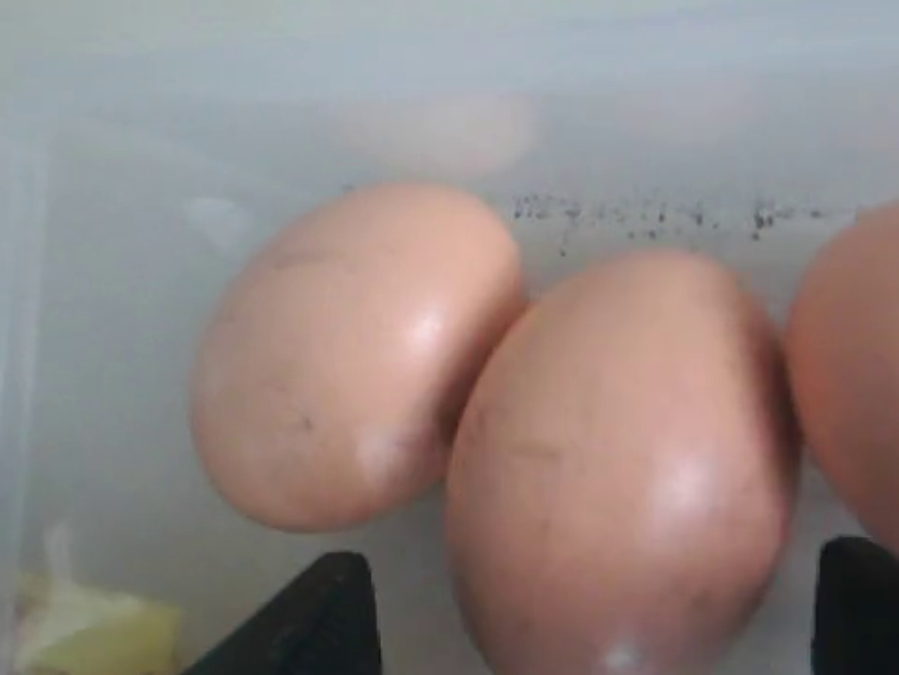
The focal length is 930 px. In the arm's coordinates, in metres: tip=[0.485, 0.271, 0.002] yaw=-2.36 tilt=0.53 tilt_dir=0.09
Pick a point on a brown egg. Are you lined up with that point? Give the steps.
Brown egg: pixel (621, 476)
Spot straight below the gripper: (595, 615)
Gap right in the image ≈ 0.011 m
Gap up in the image ≈ 0.022 m
Image right, in the arm's axes = (cos(yaw), sin(yaw)) = (cos(-2.36), sin(-2.36)) = (-0.710, -0.704)
Image up, in the arm's axes = (-sin(yaw), cos(yaw)) = (0.704, -0.710)
Move = gap right * image right + gap up * image up = 0.011 * (-0.710, -0.704) + 0.022 * (0.704, -0.710) = (0.008, -0.023) m
New position = tip + move = (0.485, 0.271) + (0.008, -0.023) = (0.493, 0.248) m
Length of the move = sqrt(0.008^2 + (-0.023)^2) = 0.024 m
Lined up (within 0.02 m)? 0.024 >= 0.02, so no
